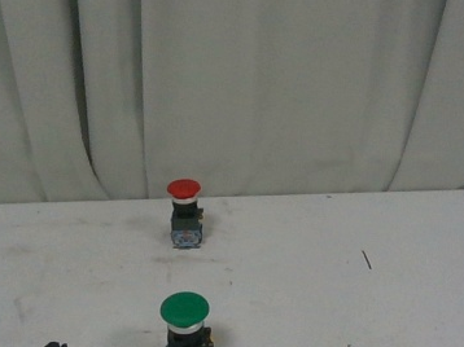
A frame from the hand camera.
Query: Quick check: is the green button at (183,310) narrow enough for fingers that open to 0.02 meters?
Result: nope
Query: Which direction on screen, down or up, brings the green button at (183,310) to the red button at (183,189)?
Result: up
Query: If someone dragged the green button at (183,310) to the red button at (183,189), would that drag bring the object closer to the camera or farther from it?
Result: farther
